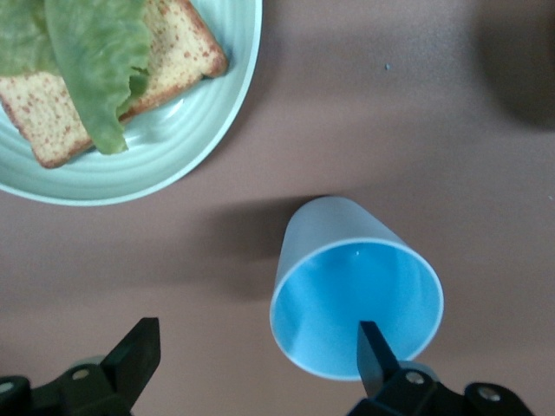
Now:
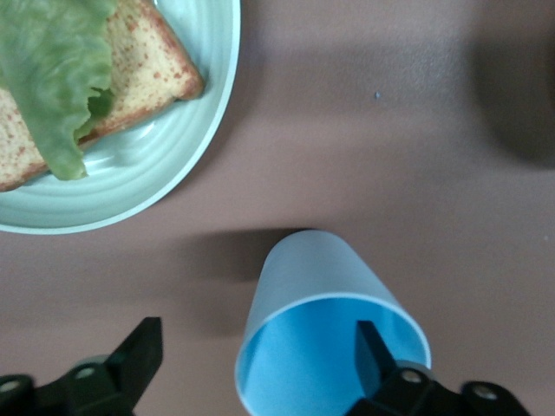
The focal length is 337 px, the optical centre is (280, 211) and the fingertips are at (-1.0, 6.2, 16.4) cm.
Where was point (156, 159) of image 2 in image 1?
[185, 135]
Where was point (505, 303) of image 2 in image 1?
[512, 262]
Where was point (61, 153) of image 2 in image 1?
[104, 129]
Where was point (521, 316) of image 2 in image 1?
[528, 274]
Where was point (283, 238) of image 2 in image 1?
[302, 205]
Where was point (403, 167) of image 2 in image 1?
[413, 134]
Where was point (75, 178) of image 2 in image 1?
[116, 151]
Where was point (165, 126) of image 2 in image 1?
[192, 104]
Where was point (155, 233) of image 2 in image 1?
[184, 205]
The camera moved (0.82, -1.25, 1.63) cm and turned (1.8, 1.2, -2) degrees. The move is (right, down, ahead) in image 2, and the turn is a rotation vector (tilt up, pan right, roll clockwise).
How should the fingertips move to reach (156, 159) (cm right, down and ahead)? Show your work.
Match in image 1: (185, 135)
Lens distortion: small
Without the rotation = (185, 135) rotated by (-1.8, -1.2, 2) degrees = (181, 142)
Shift in x = 181 − 156 = 25 px
Pixels from centre = 181 − 280 = -99 px
Depth = (focal length × move right − pixels from centre × move ahead) / shift = (337 × 0.82 − (-99) × 1.63) / 25 = (276.34 − (-161.37)) / 25 = 437.71 / 25 = 17.5 cm
Right of the camera = (x − centre x) × depth / focal length = (156 − 280) × 17.5 / 337 = -6.4 cm
Down from the camera = (y − centre y) × depth / focal length = (159 − 211) × 17.5 / 337 = -2.7 cm
From the fingertips = (right, down, depth) − fingertips = (-6.4, -2.7, 17.5) − (-1.0, 6.2, 16.4) = (-5.4, -8.9, 1.1) cm
Is that point where the fingertips would close? no
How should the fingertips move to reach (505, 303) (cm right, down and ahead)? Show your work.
Match in image 1: (512, 262)
Lens distortion: small
Without the rotation = (512, 262) rotated by (-1.8, -1.2, 2) degrees = (501, 280)
Shift in y = 280 − 303 = -23 px
Pixels from centre = 280 − 211 = 69 px
Depth = (focal length × move down − pixels from centre × move ahead) / shift = (337 × (-1.25) − 69 × 1.63) / (-23) = (-421.25 − 112.47) / (-23) = -533.72 / (-23) = 23.2 cm
Right of the camera ≈ 15.7 cm
Down from the camera ≈ 6.4 cm
From the fingertips = (right, down, depth) − fingertips = (15.7, 6.4, 23.2) − (-1.0, 6.2, 16.4) = (16.7, 0.2, 6.8) cm
Is that point where the fingertips would close? no
